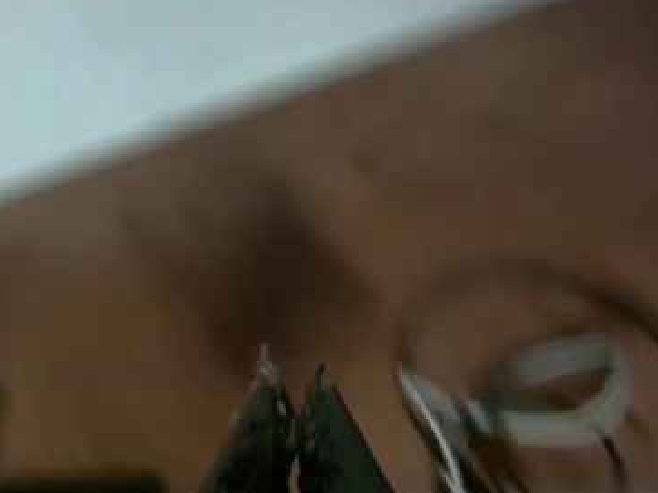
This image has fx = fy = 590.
[INFO] point <499, 486> distance from point <169, 269> (centimetres): 37
[INFO] point <169, 269> camera distance (centimetres): 61
[INFO] camera-nearest of point <60, 127> and point <358, 401>: point <358, 401>
[INFO] point <358, 401> to point <260, 303> straight line (centimetres): 13
[INFO] camera-nearest of point <608, 22> and point <17, 258>: point <608, 22>
[INFO] distant one of point <499, 486>, point <260, 303>: point <260, 303>
[INFO] Distance (point <60, 127>, point <608, 22>) (centimetres): 54
